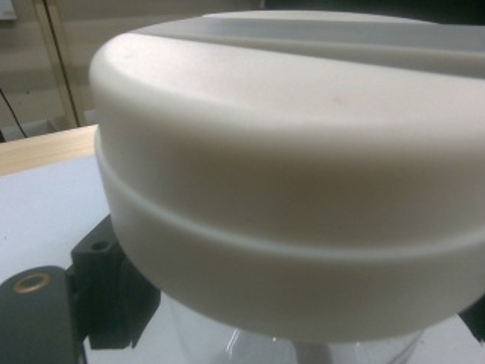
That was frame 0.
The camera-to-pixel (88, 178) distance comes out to 26.0 centimeters.
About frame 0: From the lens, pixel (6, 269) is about 18.9 centimeters away.
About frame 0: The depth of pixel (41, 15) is 110.4 centimeters.
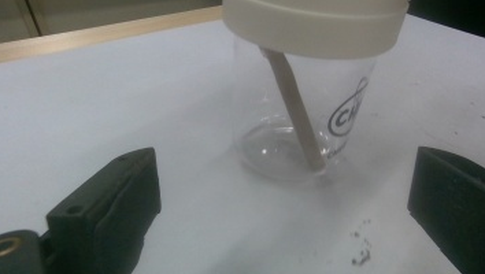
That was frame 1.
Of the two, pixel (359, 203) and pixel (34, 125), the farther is pixel (34, 125).
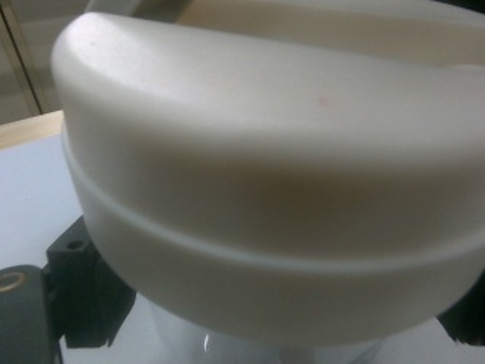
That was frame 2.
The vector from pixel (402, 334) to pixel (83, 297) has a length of 12.4 centimeters.
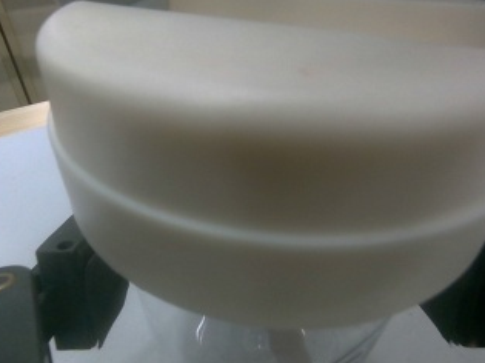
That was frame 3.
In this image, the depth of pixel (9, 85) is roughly 114.1 centimeters.
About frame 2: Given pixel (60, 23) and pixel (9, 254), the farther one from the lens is pixel (60, 23).
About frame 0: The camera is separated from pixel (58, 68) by 121.0 centimeters.
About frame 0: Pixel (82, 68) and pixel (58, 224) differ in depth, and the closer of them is pixel (58, 224).
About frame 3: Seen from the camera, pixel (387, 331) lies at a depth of 13.5 centimeters.
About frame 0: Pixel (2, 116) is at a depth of 116.2 centimeters.
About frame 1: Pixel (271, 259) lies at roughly 14.3 centimeters from the camera.
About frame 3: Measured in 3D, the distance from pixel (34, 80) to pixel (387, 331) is 140.6 centimeters.
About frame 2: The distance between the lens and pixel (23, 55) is 111.8 centimeters.
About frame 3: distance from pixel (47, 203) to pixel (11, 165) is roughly 5.4 centimeters
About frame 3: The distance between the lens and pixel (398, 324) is 13.7 centimeters.
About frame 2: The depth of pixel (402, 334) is 13.4 centimeters.
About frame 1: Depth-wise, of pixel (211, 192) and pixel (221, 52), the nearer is pixel (211, 192).
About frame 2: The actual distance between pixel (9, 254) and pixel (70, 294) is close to 12.7 centimeters.
